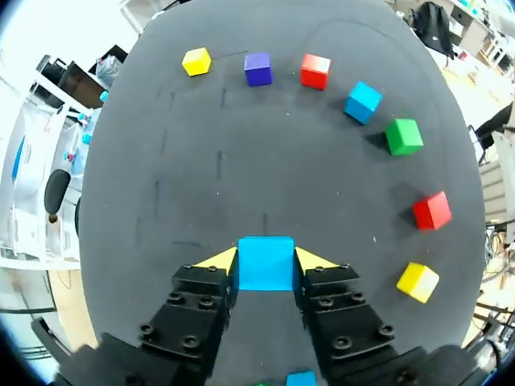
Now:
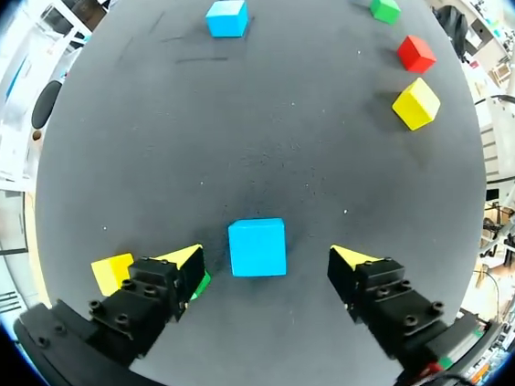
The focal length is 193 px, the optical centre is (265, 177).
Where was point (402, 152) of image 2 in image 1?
[397, 316]
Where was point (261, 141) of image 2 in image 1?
[296, 341]
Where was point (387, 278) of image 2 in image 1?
on the gripper
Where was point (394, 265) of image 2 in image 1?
on the gripper
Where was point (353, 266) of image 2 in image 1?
on the gripper
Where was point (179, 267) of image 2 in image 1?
on the gripper
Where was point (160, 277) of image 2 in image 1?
on the gripper
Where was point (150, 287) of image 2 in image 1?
on the gripper
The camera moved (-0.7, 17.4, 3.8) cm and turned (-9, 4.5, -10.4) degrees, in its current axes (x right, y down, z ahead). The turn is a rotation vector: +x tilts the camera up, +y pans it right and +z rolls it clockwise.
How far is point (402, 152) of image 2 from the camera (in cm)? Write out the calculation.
Same point in image 1: (397, 316)
Lens distortion: too large to triangulate
Depth ≈ 13.0 cm
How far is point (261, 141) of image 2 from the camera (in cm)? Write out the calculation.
Same point in image 1: (296, 341)
Lens distortion: too large to triangulate
Depth ≈ 13.4 cm
